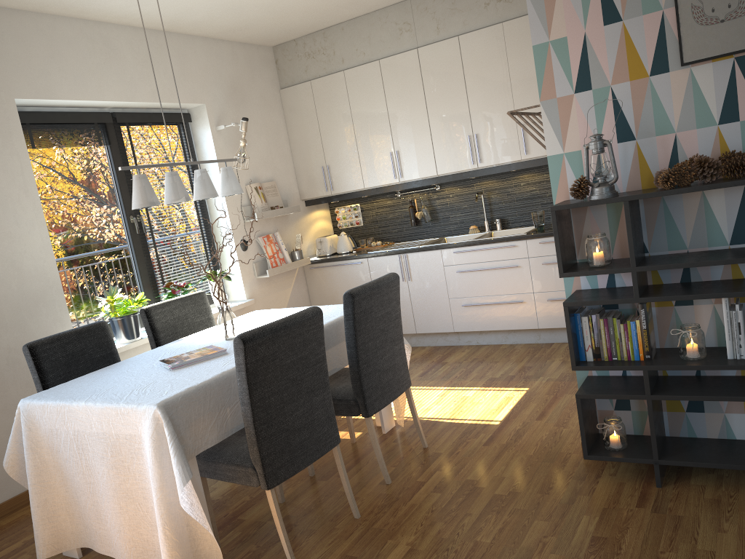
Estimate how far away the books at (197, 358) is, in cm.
304.7
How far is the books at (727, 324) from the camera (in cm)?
250.0
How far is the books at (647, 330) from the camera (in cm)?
265.1
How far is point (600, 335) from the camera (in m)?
2.741
